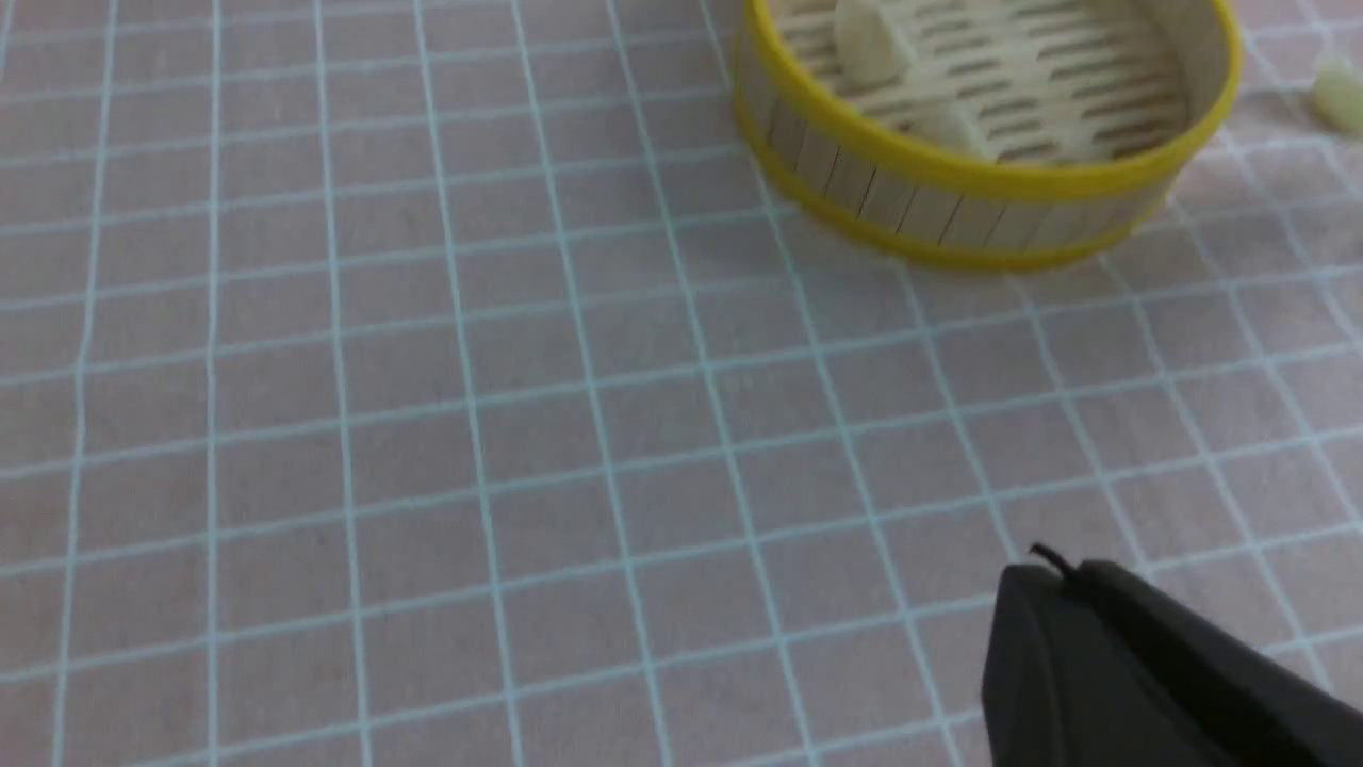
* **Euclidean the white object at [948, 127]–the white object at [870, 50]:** 2.2 in
